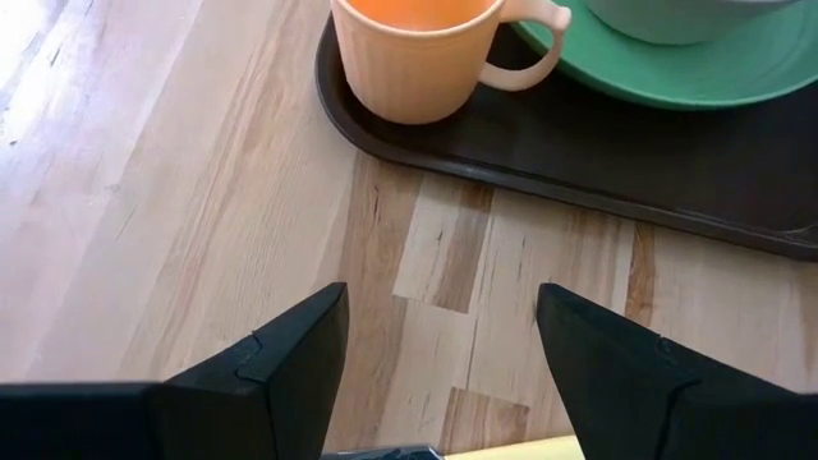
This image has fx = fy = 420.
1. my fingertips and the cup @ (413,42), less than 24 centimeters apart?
yes
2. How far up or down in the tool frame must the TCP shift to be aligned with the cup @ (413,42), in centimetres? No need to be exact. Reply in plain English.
It's 7 centimeters up.
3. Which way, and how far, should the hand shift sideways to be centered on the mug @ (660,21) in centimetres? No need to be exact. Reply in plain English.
Approximately 14 centimeters to the right.
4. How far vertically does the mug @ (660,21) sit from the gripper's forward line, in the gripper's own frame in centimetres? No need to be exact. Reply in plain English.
Roughly 9 centimeters up.
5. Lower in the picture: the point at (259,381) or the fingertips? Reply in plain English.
In the picture, the point at (259,381) appears lower than the fingertips.
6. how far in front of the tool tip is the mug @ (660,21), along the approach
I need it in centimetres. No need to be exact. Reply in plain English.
18 centimeters along the approach axis.
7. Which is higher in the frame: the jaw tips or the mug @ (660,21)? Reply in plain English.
In the frame, the mug @ (660,21) appears higher than the jaw tips.
